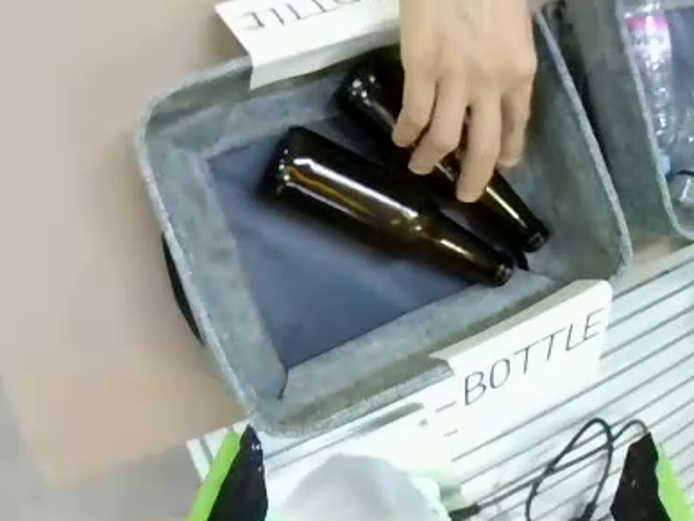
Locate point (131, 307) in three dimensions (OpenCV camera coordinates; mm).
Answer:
(-160, 32, 459)

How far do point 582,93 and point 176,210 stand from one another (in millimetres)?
352

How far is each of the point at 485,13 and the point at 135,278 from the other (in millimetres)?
301

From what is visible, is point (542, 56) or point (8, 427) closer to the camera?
point (542, 56)

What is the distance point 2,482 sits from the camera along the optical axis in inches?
41.68

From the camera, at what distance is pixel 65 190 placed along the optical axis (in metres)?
0.441

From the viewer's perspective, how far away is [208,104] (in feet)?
1.405

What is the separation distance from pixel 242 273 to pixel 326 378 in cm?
10.3

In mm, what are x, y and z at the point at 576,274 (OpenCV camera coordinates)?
(181, 9, 488)

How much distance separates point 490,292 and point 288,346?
0.553 feet

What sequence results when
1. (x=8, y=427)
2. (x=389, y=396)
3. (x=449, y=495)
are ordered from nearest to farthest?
1. (x=389, y=396)
2. (x=449, y=495)
3. (x=8, y=427)

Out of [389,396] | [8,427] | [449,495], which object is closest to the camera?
[389,396]

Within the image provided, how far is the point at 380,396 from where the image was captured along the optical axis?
41.9cm

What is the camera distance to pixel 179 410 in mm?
473

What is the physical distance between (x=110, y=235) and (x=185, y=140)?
87 millimetres

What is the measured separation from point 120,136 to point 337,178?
164mm

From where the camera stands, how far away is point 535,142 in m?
0.488

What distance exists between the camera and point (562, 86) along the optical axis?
43.6cm

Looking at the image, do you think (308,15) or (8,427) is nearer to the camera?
(308,15)

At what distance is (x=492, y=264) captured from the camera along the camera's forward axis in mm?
503

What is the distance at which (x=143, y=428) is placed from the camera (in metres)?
0.465

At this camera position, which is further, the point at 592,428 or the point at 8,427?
the point at 8,427

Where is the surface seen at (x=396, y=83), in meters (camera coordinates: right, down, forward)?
(0.034, -0.131, 0.463)
